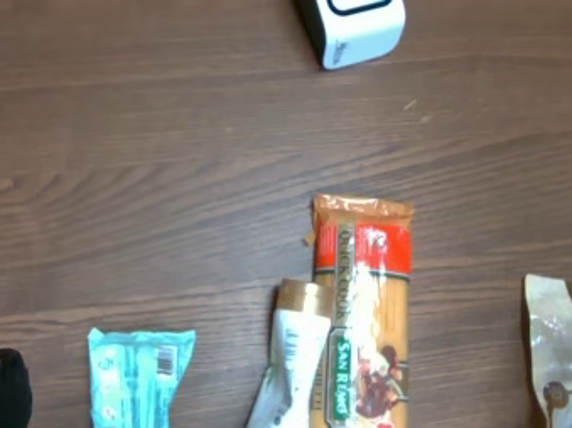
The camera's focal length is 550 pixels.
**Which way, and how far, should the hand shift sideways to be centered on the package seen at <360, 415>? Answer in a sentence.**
The sideways correction needed to align the end effector with the package seen at <360, 415> is 43 mm right.

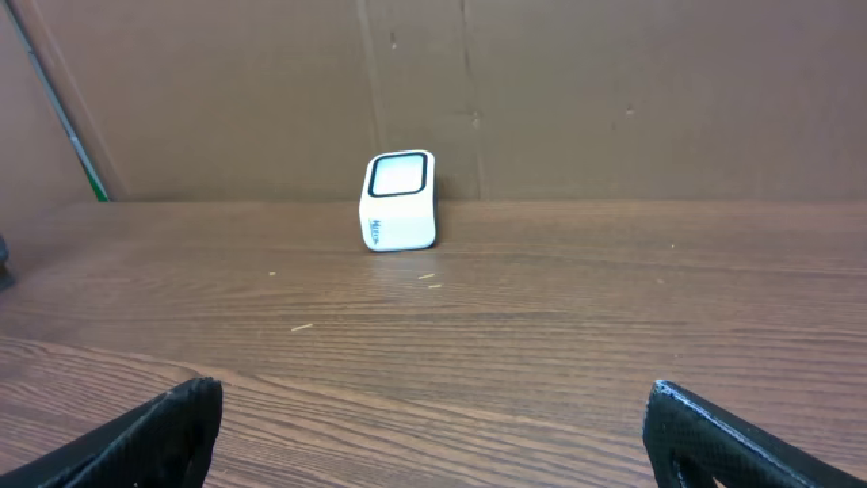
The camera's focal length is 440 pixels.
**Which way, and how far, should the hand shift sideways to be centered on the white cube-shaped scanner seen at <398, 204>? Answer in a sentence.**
The sideways correction needed to align the end effector with the white cube-shaped scanner seen at <398, 204> is 39 mm left.

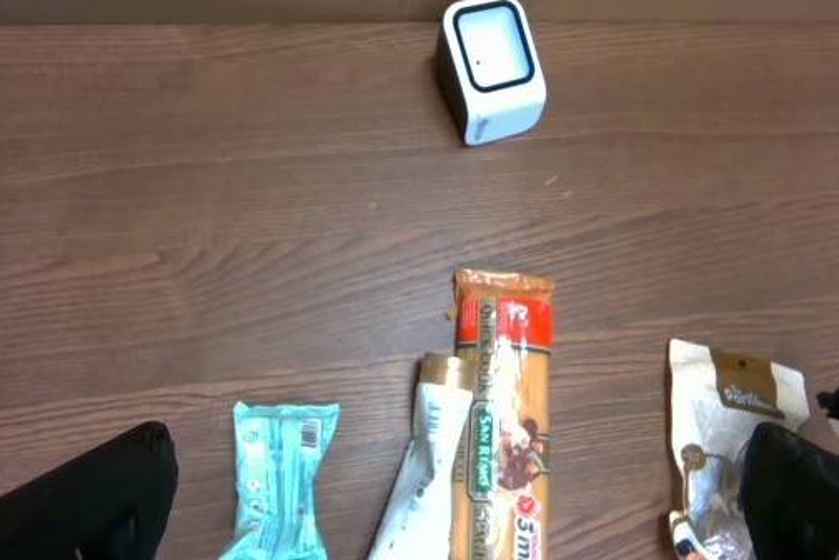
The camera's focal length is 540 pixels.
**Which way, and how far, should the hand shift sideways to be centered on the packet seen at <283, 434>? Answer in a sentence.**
The sideways correction needed to align the end effector with the packet seen at <283, 434> is 134 mm left.

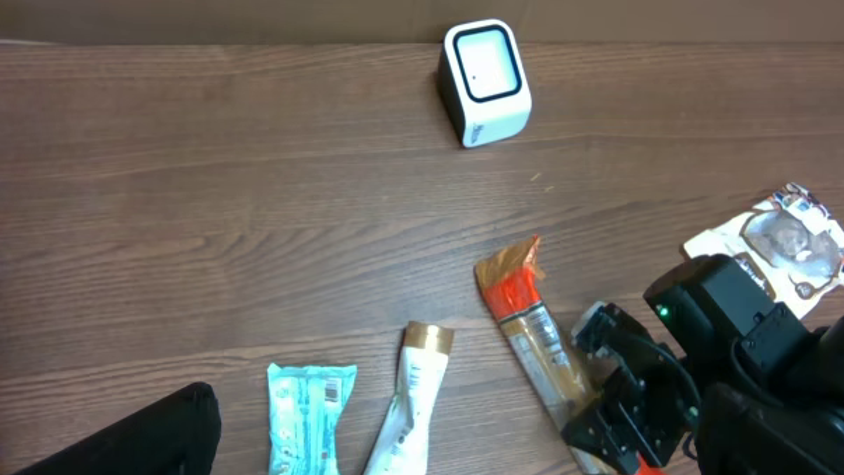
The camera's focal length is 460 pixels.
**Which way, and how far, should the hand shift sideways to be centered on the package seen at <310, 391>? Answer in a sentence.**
The sideways correction needed to align the end effector with the package seen at <310, 391> is 136 mm left.

